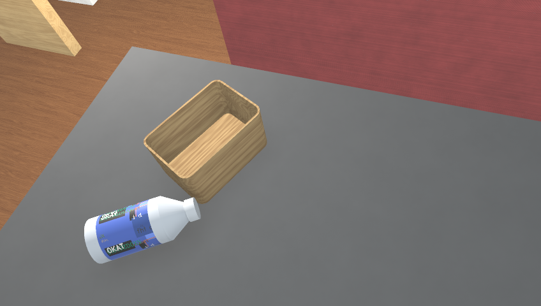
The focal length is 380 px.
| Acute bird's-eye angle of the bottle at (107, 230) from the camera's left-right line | 17 degrees |
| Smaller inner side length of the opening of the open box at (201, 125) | 3.6 inches |
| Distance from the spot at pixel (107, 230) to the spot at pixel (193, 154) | 6.6 inches |
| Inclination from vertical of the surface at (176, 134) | 0 degrees |
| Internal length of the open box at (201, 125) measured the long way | 5.4 inches |
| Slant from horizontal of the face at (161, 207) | 33 degrees |
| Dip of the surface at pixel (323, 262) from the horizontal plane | 0 degrees |
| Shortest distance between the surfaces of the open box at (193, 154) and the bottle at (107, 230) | 0.2 inches |
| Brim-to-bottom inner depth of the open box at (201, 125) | 3.1 inches |
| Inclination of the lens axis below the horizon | 58 degrees |
